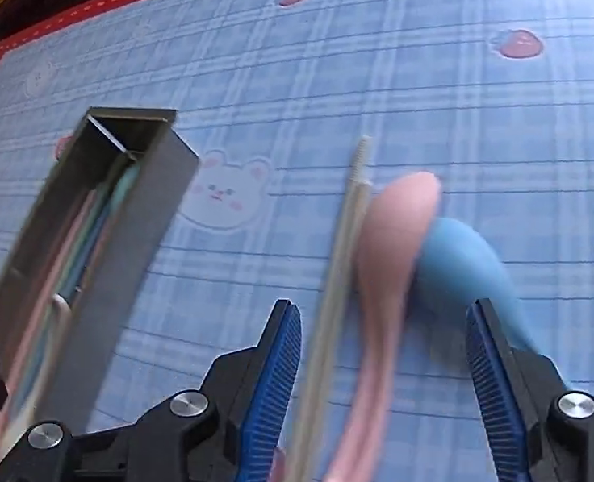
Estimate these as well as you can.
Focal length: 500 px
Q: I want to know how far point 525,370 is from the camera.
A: 3.4 inches
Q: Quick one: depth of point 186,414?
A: 3.2 inches
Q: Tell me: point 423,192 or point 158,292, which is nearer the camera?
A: Point 423,192
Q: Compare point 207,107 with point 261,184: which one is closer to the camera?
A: Point 261,184
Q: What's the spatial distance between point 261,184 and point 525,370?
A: 8.0 inches
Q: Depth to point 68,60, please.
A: 18.4 inches
